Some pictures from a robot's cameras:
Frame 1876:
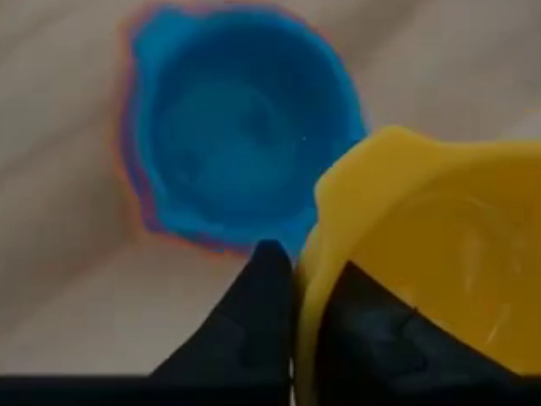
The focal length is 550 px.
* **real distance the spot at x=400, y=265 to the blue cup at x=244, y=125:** 4 in
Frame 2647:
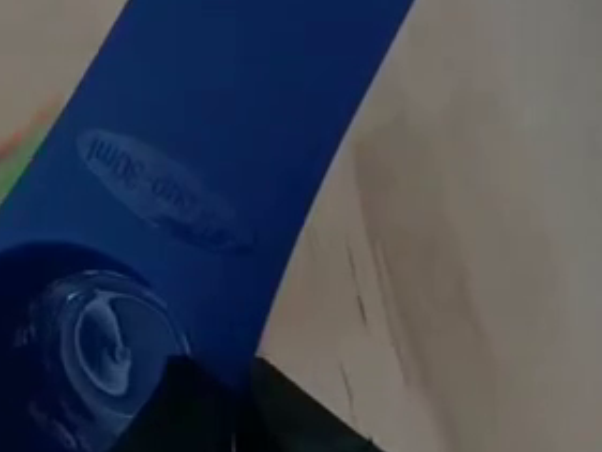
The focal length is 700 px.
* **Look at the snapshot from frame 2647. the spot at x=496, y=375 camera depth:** 8 in
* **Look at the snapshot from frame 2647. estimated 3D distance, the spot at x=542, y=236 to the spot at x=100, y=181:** 6 in
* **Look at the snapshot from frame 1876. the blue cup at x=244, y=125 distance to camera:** 8 in
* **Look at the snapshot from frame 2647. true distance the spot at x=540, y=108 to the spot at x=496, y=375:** 3 in
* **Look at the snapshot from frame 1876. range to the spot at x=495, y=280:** 5 in
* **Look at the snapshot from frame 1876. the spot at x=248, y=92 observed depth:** 8 in
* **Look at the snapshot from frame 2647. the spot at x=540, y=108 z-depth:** 8 in
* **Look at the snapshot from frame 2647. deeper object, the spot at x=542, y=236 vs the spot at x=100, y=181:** The spot at x=542, y=236
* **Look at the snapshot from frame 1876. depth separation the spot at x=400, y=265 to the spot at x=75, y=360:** 4 in
